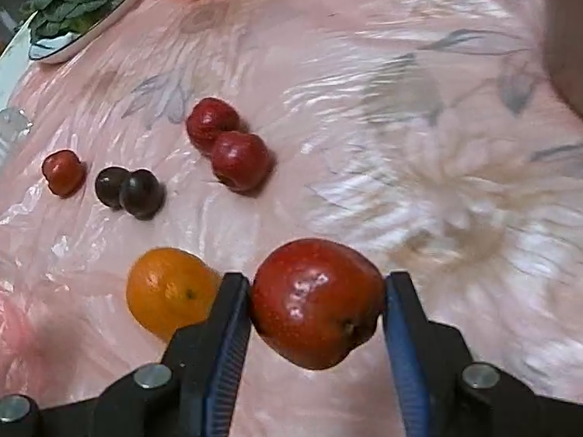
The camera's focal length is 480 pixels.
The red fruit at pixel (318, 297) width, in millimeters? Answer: 31
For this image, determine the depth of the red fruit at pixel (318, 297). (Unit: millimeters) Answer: 104
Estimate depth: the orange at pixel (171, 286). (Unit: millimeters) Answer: 206
